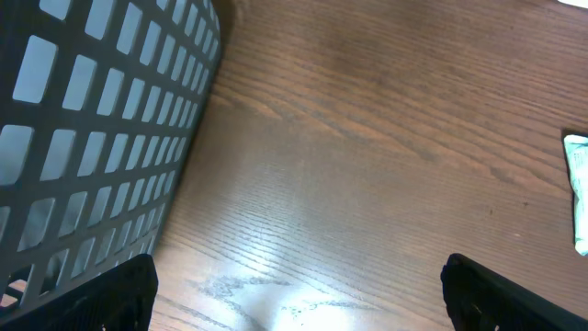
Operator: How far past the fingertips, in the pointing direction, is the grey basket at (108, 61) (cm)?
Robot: 9.6 centimeters
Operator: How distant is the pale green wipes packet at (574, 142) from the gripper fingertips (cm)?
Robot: 38.5 centimeters
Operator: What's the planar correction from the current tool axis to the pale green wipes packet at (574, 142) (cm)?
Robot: right by 30.5 centimeters; down by 4.6 centimeters
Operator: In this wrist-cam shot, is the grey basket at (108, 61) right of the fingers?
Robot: no
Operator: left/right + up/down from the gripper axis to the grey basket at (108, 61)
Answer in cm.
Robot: left by 10.0 centimeters; up by 5.3 centimeters
